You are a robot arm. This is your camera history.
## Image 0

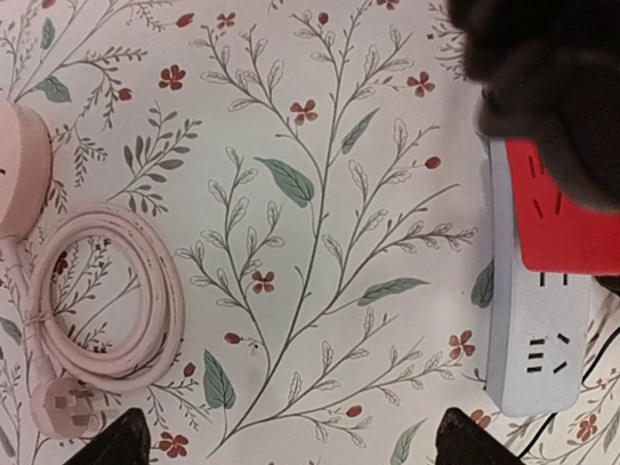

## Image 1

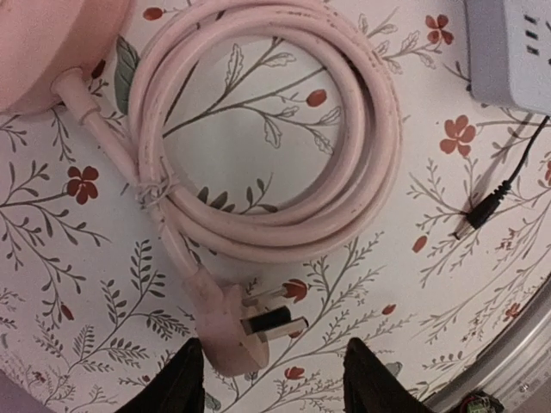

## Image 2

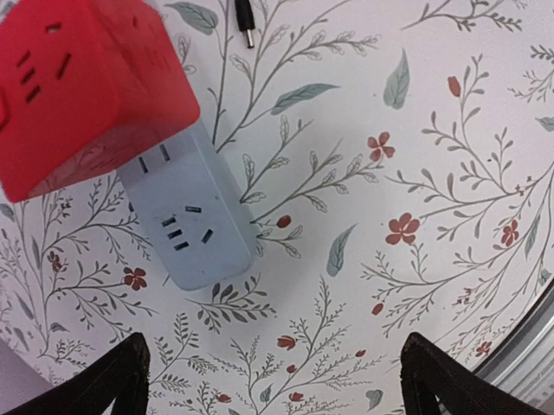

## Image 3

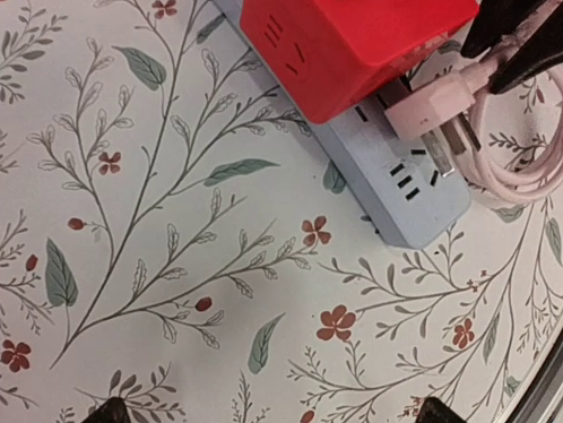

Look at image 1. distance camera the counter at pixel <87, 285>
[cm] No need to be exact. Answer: 12 centimeters
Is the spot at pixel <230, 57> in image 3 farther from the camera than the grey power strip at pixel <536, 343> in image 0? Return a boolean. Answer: true
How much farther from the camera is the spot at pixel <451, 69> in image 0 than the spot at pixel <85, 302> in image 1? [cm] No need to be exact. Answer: 6 centimeters
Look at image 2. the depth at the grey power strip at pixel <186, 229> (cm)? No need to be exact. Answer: 13 centimeters
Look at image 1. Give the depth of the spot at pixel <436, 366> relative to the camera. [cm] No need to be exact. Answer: 15 centimeters
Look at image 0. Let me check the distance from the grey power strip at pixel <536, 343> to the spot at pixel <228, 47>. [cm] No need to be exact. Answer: 21 centimeters
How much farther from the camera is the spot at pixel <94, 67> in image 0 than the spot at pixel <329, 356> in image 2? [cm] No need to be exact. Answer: 3 centimeters
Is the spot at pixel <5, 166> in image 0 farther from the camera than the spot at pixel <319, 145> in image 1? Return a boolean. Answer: true
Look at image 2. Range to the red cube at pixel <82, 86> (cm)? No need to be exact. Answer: 6 centimeters
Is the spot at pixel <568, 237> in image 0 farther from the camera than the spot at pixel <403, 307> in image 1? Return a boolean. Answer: false
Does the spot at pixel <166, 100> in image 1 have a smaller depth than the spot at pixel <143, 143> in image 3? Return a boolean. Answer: true
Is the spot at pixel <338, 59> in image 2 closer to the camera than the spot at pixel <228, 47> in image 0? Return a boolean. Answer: true
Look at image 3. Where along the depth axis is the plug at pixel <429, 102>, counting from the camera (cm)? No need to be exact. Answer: 13 centimeters
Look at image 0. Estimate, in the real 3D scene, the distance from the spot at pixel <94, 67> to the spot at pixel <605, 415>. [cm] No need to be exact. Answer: 38 centimeters
